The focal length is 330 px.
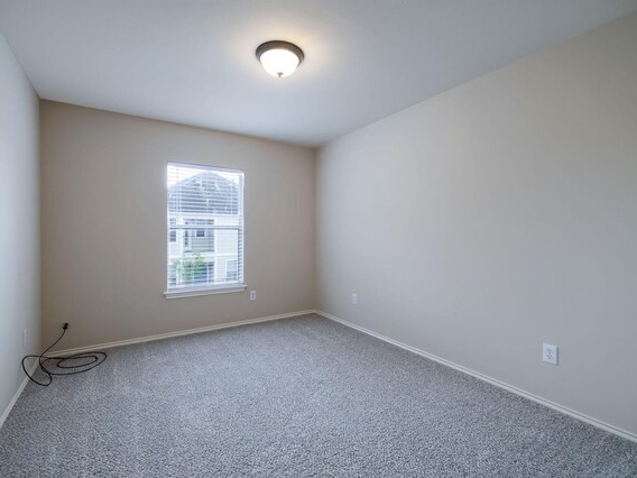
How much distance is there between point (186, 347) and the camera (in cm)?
333

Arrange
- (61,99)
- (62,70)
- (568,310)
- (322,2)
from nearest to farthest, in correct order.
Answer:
1. (322,2)
2. (568,310)
3. (62,70)
4. (61,99)

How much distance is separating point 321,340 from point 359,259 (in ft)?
3.45

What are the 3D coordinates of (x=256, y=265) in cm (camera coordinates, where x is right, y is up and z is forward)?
(-82, -35, 427)

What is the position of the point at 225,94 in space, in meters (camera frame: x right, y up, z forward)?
(-0.84, 1.30, 2.94)

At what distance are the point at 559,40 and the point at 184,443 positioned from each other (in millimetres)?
3372

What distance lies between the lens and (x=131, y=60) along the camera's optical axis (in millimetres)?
2374

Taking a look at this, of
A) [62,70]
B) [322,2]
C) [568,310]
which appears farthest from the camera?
[62,70]

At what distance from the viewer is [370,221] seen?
148 inches

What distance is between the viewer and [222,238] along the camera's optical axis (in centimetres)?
407

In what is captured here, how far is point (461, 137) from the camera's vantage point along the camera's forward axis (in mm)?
2769

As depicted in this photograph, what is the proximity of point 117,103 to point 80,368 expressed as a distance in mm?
2436

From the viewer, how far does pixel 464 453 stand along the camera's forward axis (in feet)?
5.66

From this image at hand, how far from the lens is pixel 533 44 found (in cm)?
217

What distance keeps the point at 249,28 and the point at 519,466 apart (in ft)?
9.37

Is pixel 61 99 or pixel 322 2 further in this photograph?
pixel 61 99

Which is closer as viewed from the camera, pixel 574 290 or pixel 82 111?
pixel 574 290

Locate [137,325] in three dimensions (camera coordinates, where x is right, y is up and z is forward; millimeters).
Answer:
(-1952, -937, 3517)

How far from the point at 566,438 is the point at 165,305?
12.0 feet

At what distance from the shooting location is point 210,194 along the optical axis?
13.1ft

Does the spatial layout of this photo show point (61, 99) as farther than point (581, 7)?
Yes

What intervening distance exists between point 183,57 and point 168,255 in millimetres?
2150

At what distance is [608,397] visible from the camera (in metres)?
1.96
